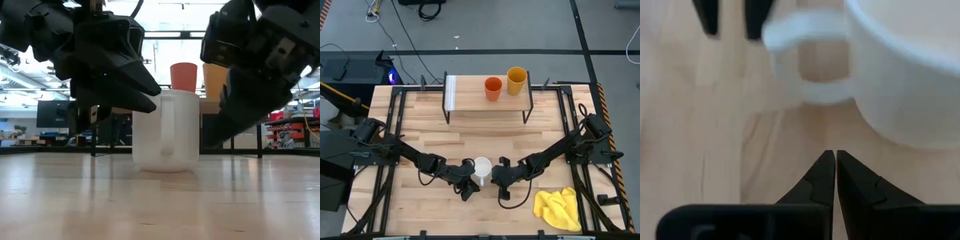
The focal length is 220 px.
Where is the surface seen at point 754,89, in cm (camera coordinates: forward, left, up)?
(17.4, 3.5, 2.4)

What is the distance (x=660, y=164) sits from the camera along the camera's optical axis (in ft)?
0.562

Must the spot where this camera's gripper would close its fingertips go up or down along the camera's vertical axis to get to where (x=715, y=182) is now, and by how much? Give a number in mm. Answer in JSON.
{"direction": "down", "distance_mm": 24}

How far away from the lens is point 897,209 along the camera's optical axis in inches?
1.72

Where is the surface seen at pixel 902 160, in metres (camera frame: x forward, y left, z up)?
(0.127, -0.062, -0.025)

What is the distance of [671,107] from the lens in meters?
0.189

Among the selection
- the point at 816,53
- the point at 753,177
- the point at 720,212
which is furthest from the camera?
the point at 816,53

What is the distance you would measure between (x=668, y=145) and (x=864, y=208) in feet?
0.545

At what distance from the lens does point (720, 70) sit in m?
0.191

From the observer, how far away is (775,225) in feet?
0.118

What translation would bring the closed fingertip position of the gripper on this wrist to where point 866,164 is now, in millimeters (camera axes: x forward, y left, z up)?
(24, -22, -8)

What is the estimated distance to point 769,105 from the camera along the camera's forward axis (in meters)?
0.165

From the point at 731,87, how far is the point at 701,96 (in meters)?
0.027

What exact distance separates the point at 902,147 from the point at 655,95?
20.6cm

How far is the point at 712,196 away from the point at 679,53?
139 mm

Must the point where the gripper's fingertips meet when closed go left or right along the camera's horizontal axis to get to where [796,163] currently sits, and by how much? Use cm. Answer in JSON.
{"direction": "left", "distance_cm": 2.2}

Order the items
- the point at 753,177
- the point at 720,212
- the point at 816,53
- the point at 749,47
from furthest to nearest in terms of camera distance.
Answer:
the point at 749,47 > the point at 816,53 > the point at 753,177 > the point at 720,212

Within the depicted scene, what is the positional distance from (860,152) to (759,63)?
109mm

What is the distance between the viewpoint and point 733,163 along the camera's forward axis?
15.6 centimetres

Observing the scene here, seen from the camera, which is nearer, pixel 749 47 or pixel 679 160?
pixel 679 160

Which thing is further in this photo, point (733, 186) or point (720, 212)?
point (733, 186)

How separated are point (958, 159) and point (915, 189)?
0.031 metres

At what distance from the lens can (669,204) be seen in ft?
0.516

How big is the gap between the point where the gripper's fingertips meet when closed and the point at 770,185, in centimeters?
5.7

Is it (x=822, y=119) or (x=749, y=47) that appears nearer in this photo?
(x=822, y=119)

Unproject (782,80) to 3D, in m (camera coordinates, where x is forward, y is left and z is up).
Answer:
(0.170, 0.013, 0.031)

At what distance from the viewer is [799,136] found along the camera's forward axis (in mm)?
150
